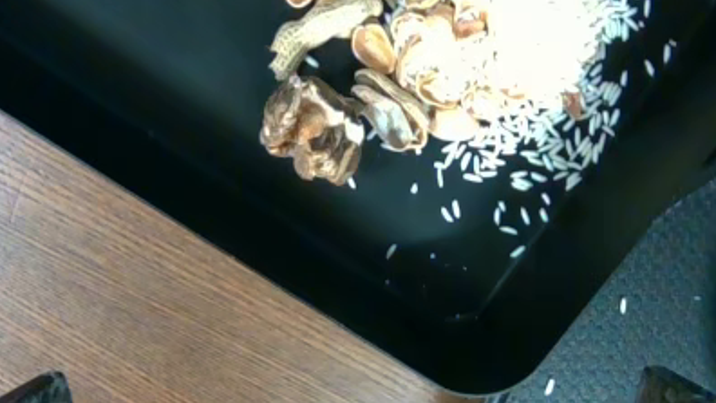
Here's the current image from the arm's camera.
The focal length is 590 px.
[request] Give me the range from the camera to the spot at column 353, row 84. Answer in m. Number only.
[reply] 0.209
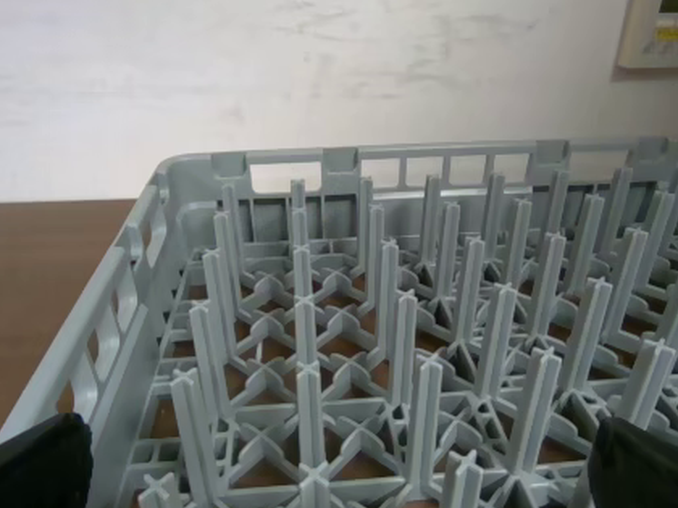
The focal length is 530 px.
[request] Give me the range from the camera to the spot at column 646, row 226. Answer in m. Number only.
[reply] 0.481
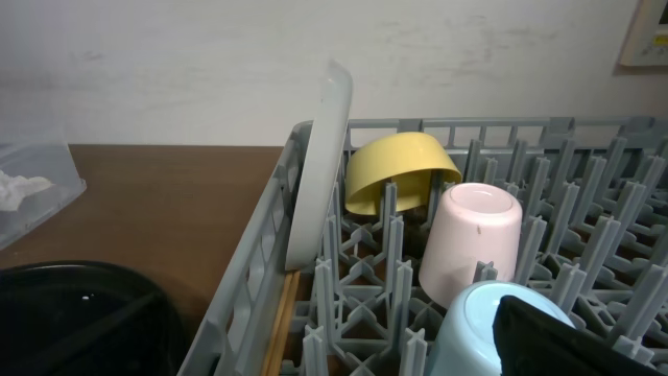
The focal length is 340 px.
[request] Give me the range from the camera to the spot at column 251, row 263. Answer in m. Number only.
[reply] 0.236
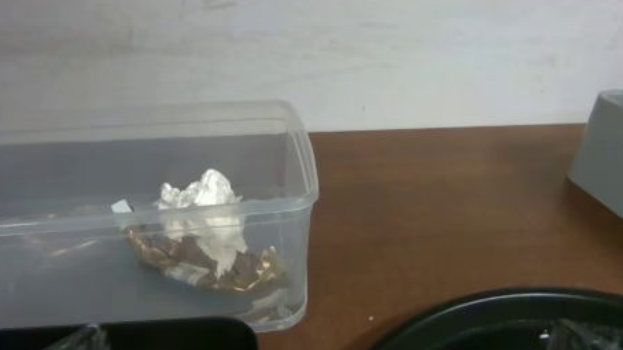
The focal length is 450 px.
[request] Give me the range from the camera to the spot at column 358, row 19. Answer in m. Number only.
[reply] 0.577
